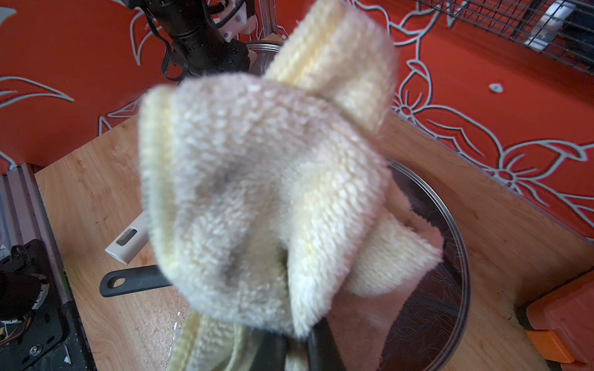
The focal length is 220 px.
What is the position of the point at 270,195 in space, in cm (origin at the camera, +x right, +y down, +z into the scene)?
(-0.8, 0.3, 6.5)

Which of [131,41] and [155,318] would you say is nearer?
[155,318]

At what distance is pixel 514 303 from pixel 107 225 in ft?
2.382

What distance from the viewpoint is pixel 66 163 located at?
515 millimetres

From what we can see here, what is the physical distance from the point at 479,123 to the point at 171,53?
54.7 cm

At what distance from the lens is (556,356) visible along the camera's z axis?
303 mm

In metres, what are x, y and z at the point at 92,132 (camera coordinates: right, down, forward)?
(-0.529, -0.129, 0.575)

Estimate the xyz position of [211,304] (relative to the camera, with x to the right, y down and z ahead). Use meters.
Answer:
(-0.025, 0.032, 0.066)

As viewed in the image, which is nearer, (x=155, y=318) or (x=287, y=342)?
(x=287, y=342)

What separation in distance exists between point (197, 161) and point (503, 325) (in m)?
0.491

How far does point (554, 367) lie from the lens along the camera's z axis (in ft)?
1.027

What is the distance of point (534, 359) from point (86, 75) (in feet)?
3.125

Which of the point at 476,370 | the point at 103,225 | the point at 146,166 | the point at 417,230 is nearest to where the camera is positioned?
the point at 146,166

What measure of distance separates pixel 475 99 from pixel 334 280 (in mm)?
506

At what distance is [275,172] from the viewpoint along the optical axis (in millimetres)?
62

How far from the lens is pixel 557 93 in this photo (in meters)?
0.330

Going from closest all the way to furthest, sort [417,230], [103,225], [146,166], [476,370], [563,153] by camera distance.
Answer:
[146,166]
[417,230]
[476,370]
[563,153]
[103,225]

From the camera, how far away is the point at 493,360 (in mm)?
330

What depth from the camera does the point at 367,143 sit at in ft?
0.197

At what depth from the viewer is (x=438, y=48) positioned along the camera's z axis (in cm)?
41.1

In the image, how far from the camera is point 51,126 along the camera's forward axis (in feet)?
1.677

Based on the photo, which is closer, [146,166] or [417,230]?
[146,166]

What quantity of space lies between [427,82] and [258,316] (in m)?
0.541
